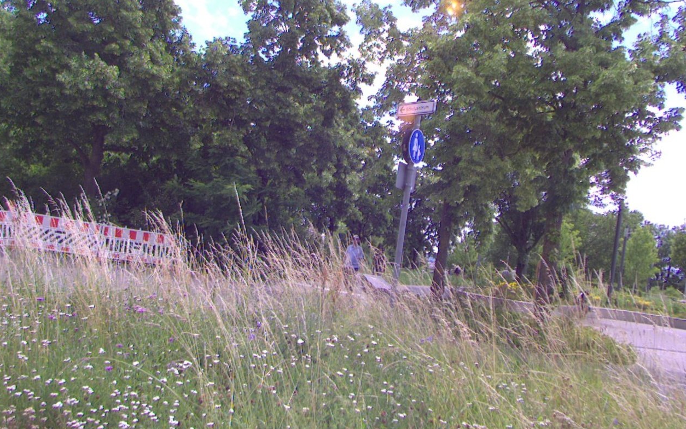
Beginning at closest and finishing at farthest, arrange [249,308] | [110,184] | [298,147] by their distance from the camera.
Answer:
[249,308]
[298,147]
[110,184]

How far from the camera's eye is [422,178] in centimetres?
4916

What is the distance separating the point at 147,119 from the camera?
17.2 metres

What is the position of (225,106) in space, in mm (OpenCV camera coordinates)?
(-3929, -3434, 17962)

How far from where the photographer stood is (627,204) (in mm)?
26153

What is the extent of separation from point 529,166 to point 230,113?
9.22 meters

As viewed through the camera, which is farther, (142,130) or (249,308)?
(142,130)

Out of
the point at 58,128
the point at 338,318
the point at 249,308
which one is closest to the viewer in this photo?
the point at 338,318

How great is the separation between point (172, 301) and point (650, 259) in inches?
1760

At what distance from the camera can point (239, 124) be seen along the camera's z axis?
703 inches

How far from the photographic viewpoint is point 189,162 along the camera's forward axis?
17.4m

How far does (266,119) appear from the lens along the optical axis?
21.0m

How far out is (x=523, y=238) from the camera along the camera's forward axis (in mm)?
28191

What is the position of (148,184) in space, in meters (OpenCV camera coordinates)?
(-7.35, -1.09, 20.29)

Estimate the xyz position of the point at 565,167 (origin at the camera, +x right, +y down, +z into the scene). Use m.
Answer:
(4.94, -1.01, 12.22)

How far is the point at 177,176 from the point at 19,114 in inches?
259

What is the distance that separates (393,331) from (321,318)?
76cm

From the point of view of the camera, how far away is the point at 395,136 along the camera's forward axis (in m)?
16.5

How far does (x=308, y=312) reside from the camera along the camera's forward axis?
5.19 meters

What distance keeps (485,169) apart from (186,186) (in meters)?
11.0

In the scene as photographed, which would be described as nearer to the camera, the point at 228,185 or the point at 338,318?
the point at 338,318

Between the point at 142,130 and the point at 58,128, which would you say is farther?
the point at 142,130

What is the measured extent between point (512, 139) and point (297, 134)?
9.69m
